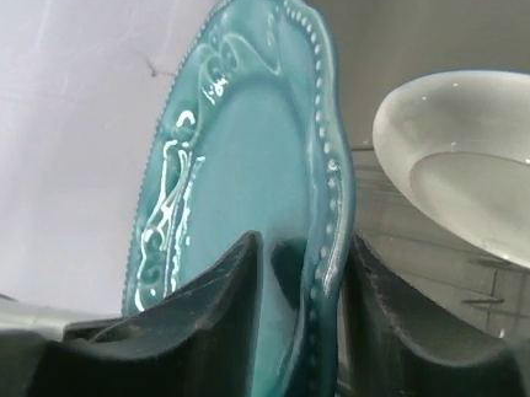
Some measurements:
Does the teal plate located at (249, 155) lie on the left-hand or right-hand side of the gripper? I'd say left.
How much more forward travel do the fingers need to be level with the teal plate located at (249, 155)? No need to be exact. 5cm forward.
